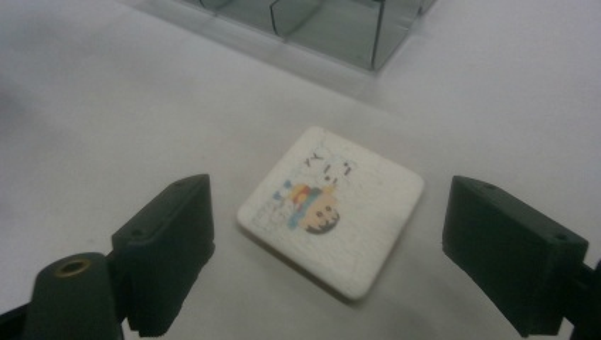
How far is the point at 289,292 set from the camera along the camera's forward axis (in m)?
0.11

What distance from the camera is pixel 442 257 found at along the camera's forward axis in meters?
0.12

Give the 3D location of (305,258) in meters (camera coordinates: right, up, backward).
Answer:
(0.002, -0.034, -0.117)

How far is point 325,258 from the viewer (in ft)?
0.38

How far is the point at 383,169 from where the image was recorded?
133mm

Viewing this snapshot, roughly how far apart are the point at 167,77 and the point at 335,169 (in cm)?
11.6

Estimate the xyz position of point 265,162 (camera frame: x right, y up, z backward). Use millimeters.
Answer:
(-16, 4, -145)

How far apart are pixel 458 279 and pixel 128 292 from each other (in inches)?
4.21

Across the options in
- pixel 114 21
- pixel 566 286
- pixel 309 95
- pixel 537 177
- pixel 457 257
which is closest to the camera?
pixel 566 286

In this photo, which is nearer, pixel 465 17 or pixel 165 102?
pixel 165 102

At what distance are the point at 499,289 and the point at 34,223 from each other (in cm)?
17.5

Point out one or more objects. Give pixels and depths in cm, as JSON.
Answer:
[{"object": "picture tile", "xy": [330, 217], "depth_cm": 12.4}]

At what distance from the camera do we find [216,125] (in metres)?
0.16

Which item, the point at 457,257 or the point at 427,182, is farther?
the point at 427,182

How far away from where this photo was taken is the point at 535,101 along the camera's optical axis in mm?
154

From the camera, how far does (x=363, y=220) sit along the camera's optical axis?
0.400 ft

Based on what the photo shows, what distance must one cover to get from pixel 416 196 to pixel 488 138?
0.166ft

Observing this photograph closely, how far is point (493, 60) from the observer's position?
17.0 cm
